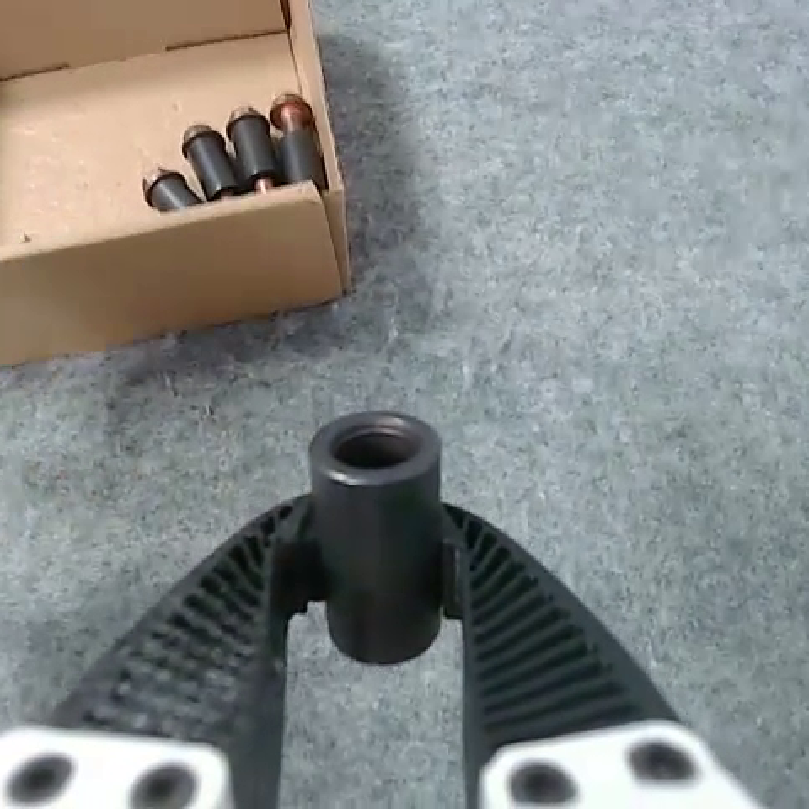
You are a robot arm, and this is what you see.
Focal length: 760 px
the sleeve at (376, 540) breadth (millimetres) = 19
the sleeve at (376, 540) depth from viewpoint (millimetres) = 114
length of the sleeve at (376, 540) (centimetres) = 4.2
